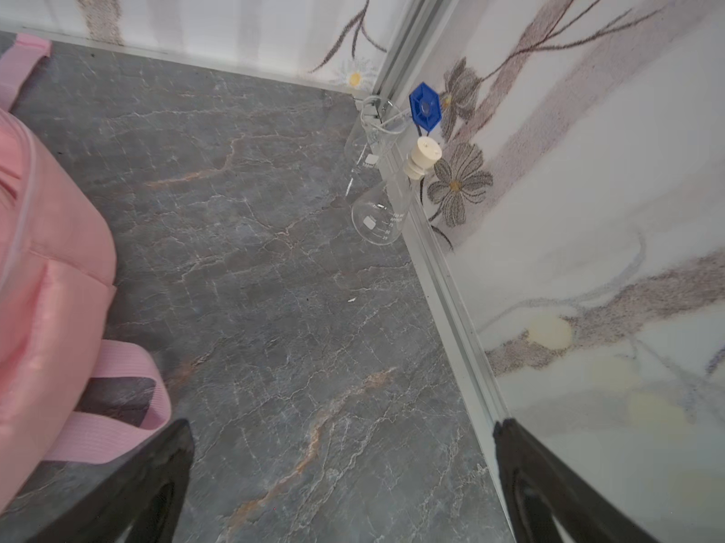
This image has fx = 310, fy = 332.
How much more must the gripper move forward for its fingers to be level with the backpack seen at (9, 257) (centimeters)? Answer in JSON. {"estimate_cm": 8.7}
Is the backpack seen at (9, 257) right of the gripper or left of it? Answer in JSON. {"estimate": "left"}
